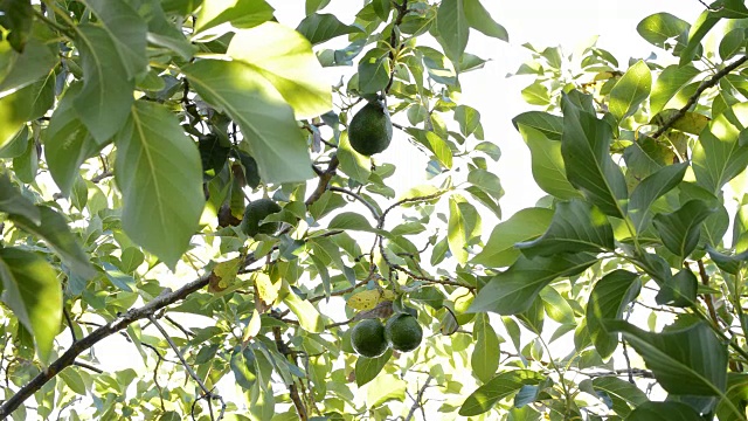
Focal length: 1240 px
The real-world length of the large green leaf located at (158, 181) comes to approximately 0.6 ft.
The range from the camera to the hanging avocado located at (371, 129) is 6.4 ft.
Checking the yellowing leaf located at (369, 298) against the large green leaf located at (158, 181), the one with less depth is the large green leaf.
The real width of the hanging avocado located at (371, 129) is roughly 0.2 ft.
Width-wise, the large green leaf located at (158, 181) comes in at 0.3 ft.
